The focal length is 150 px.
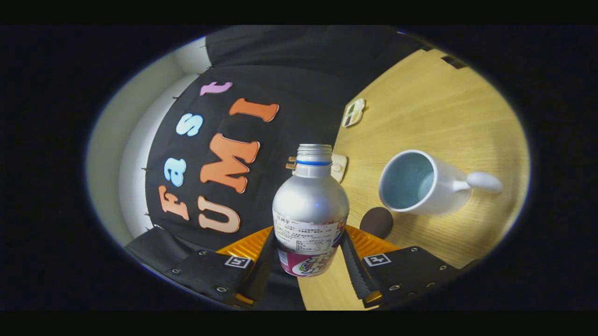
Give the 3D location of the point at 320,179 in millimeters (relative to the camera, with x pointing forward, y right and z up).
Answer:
(109, 13, -5)

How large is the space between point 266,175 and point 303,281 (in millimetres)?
639

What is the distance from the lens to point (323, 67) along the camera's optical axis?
0.700 meters

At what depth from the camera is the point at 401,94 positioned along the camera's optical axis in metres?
0.269

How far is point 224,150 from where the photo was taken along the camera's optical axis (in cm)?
77.0

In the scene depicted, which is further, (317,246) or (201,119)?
(201,119)

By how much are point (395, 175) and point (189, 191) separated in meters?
1.045

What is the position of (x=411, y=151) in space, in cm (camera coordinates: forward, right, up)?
(13.2, 11.7, 2.8)

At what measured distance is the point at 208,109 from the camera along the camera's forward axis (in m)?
0.714

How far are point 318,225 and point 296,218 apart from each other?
0.016 metres

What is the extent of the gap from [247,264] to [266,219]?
0.853 metres

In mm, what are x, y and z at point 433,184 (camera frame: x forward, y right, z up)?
(93, 111, -10)

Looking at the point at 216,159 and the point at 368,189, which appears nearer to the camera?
the point at 368,189

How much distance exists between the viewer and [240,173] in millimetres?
803

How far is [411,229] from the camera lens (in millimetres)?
178

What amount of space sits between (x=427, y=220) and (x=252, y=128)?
0.844 metres

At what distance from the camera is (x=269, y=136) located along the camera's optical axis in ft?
2.586

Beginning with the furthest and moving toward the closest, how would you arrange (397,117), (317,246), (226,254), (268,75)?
(268,75) > (397,117) > (317,246) > (226,254)

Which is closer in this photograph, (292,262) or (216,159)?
(292,262)

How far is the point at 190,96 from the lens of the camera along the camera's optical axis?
0.673 m

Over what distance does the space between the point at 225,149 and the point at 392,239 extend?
0.860m

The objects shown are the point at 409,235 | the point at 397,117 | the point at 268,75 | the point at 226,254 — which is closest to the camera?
the point at 226,254

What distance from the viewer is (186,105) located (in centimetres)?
68.3
